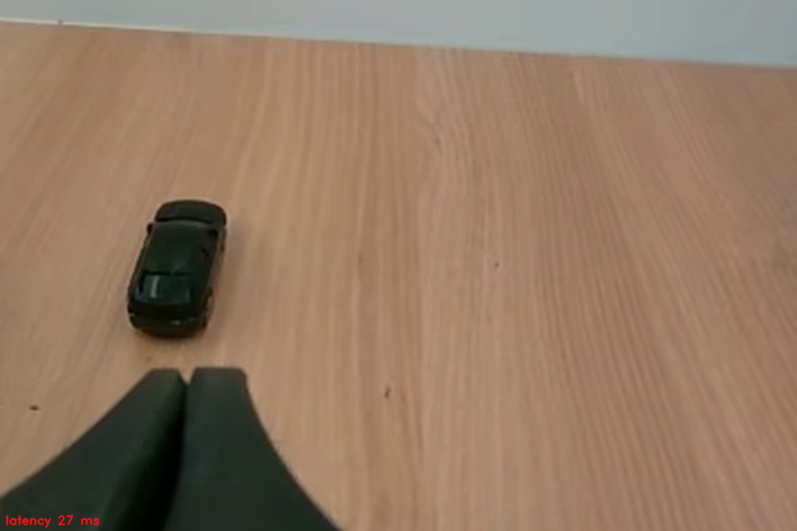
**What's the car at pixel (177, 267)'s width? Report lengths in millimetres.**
~28 mm

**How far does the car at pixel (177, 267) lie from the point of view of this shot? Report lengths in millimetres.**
~299 mm

